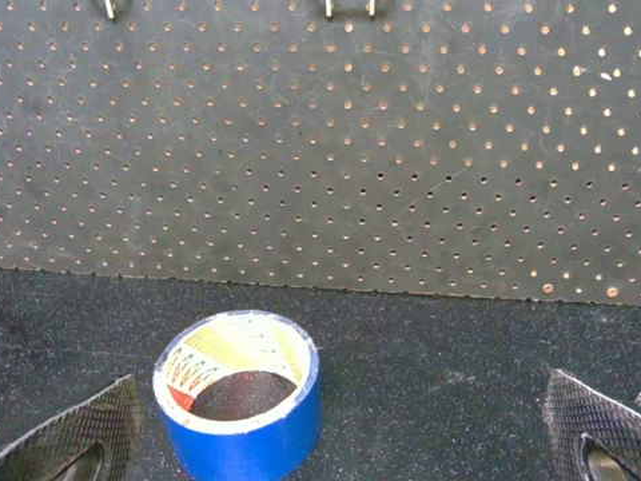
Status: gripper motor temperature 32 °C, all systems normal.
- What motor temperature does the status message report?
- 32 °C
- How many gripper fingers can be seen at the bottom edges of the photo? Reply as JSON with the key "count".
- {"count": 2}
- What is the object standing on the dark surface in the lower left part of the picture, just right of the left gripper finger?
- A roll of blue tape
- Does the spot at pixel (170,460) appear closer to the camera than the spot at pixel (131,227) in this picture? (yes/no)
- Yes.
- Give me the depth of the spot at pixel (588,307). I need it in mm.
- 309 mm.
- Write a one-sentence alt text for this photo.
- A robot gripper's view of a dark speckled surface with a roll of blue tape in front of a grey perforated board.
